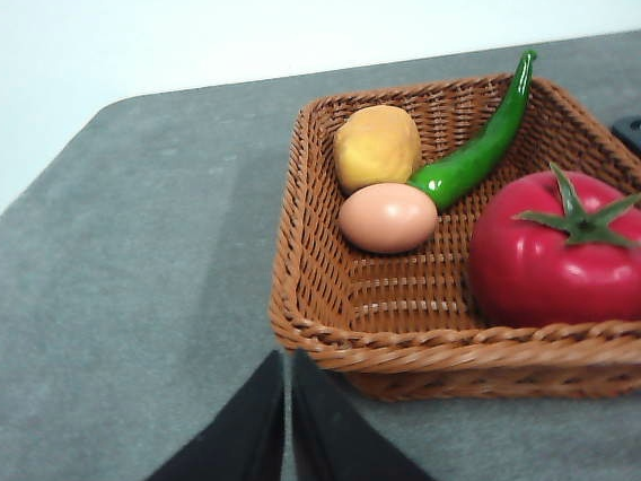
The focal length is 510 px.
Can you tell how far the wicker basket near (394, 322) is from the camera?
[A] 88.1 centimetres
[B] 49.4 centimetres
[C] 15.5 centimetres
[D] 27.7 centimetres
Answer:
D
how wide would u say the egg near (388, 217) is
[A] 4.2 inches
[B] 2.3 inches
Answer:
B
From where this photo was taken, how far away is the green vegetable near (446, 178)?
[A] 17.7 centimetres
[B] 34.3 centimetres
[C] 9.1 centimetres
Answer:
B
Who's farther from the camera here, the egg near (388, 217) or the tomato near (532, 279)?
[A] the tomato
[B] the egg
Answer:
B
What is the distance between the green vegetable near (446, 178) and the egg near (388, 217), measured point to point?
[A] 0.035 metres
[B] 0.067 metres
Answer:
B
